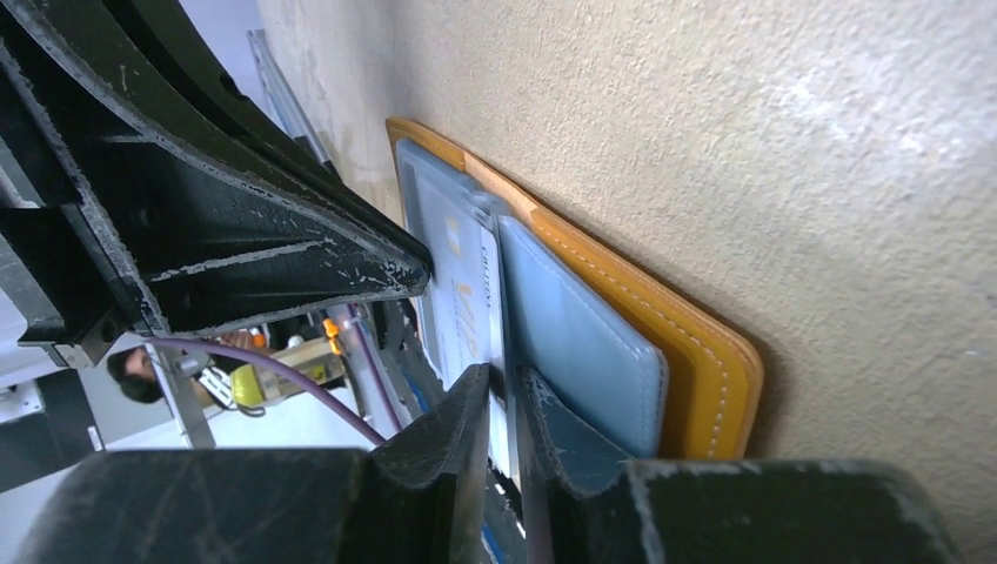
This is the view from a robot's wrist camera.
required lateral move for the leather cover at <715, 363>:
Right.
